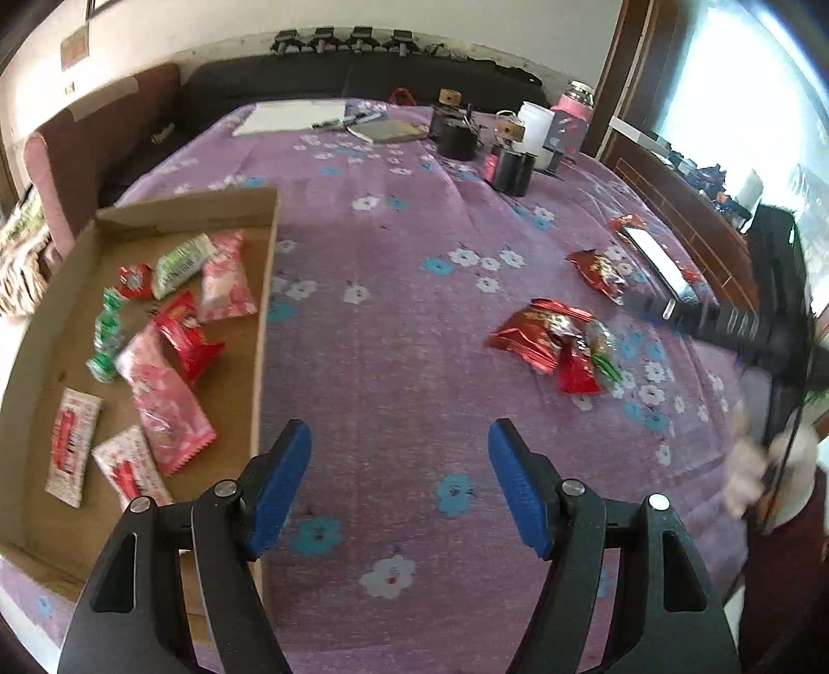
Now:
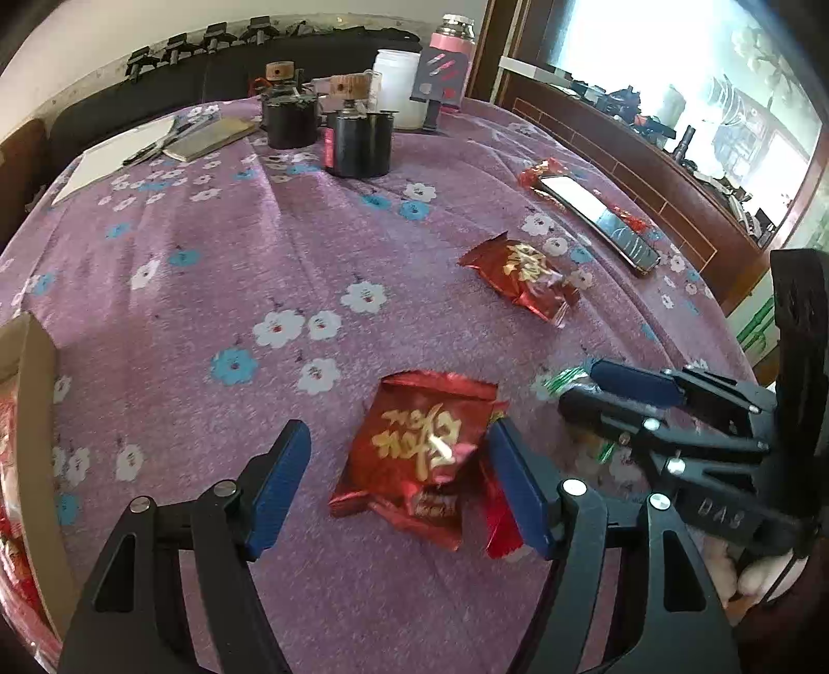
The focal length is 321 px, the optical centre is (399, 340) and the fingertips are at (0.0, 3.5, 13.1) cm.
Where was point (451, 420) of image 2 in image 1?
[564, 319]
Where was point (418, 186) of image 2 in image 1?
[543, 210]
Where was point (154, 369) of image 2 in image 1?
[383, 253]
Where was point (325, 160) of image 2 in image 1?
[485, 175]
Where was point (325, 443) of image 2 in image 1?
[491, 314]
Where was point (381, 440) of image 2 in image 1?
[528, 314]
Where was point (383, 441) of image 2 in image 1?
[529, 314]
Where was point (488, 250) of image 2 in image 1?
[582, 255]
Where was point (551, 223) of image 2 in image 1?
[624, 254]
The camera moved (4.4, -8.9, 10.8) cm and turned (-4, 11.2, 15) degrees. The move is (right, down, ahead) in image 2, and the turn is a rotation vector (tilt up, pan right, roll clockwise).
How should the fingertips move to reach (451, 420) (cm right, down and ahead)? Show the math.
Same point in image 1: (564, 319)
Lens distortion: too large to triangulate
Estimated depth ~ 11.7 cm
Right of the camera = (x - centre x) * depth / focal length = (451 - 399) * 11.7 / 321 = 1.9 cm
Down from the camera = (y - centre y) * depth / focal length = (420 - 340) * 11.7 / 321 = 2.9 cm
From the fingertips = (right, down, depth) - fingertips = (1.9, 2.9, 11.7) - (0.0, 3.5, 13.1) = (1.9, -0.6, -1.4) cm
If I closed now, would that point be between the fingertips? yes
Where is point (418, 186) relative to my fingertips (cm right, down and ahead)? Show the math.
Same point in image 1: (543, 210)
Lens distortion: too large to triangulate
Estimated depth ~ 24.9 cm
Right of the camera ~ 1.6 cm
Down from the camera ~ -13.0 cm
From the fingertips = (right, down, depth) - fingertips = (1.6, -13.0, 24.9) - (0.0, 3.5, 13.1) = (1.6, -16.5, 11.8) cm
If I closed now, would that point be between the fingertips? no
